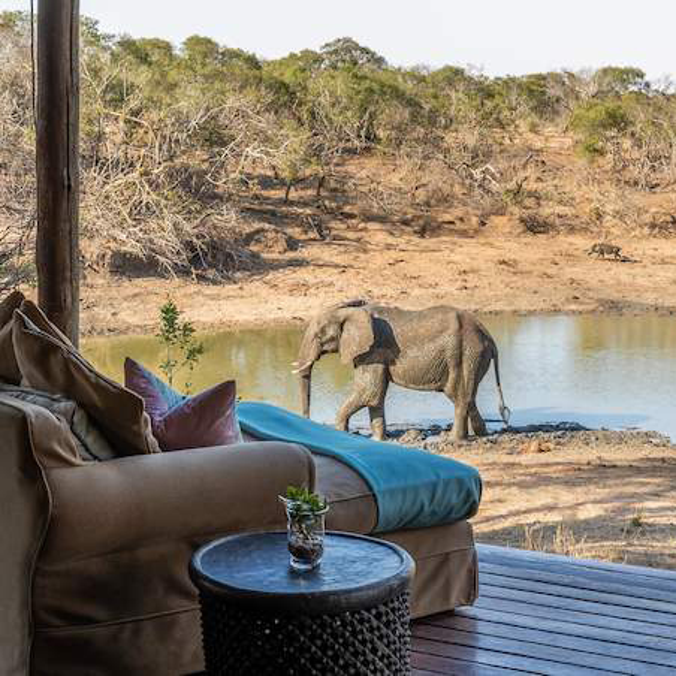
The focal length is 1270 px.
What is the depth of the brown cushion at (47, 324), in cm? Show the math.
Endpoints: (24, 299), (75, 347)
Real size ~ 15.4 cm
Apparent size = sqrt((75 - 24)**2 + (347 - 299)**2) = 70 px
Distance = focal length * real size / apparent size = 1270 * 15.4 / 70 = 279.4 cm
